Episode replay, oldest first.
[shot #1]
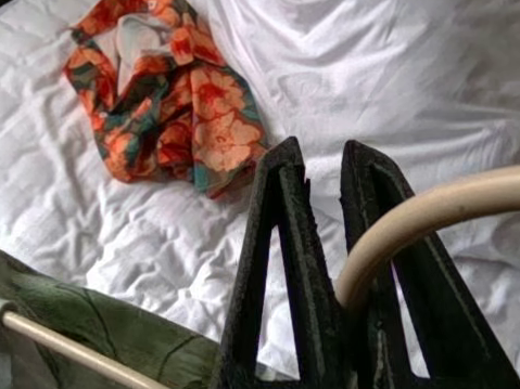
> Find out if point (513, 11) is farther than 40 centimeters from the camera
yes
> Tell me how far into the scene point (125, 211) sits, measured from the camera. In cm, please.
101.1
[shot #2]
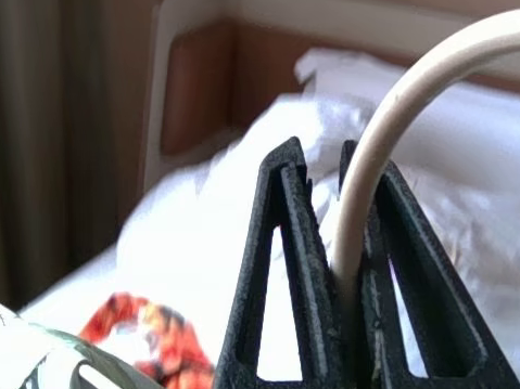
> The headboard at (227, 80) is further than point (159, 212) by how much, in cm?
39.1
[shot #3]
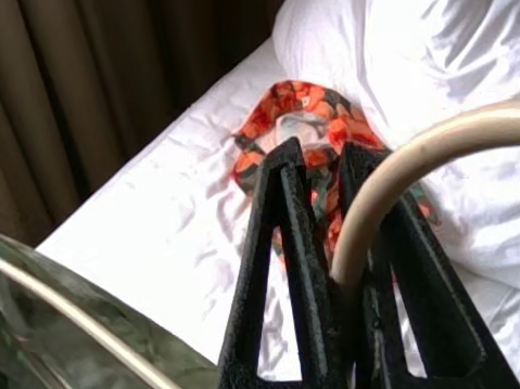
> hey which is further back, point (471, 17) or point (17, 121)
point (17, 121)
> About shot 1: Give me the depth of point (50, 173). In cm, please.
102.5
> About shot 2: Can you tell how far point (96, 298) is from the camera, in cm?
138.8
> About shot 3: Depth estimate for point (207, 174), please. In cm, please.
123.6
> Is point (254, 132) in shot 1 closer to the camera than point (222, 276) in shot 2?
yes
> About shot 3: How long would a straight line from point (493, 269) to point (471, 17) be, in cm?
35.7
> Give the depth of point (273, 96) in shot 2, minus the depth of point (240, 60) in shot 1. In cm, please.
69.6
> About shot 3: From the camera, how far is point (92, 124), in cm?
191.2
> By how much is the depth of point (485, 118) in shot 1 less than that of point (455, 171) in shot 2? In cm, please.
49.5
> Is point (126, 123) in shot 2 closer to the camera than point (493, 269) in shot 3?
no
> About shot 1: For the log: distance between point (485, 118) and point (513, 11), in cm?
15.5
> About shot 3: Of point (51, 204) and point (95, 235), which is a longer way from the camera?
point (51, 204)
